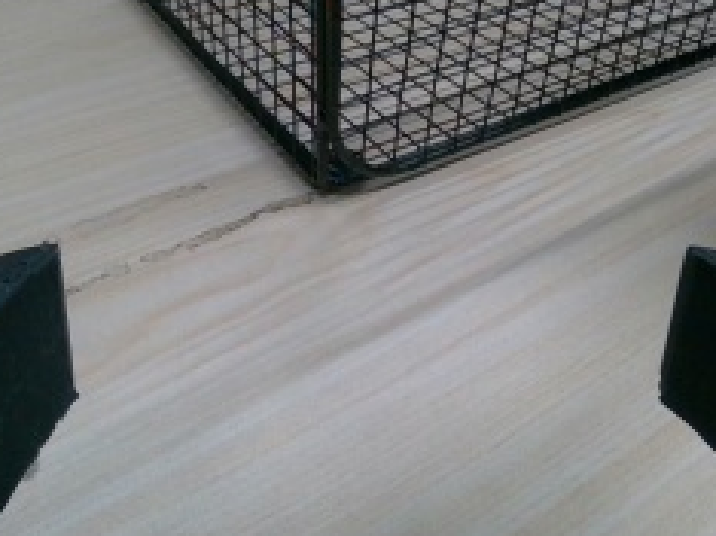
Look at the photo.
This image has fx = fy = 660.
| can see the faint scratch | 1 |
| camera range to pixel 428,86 | 27 centimeters |
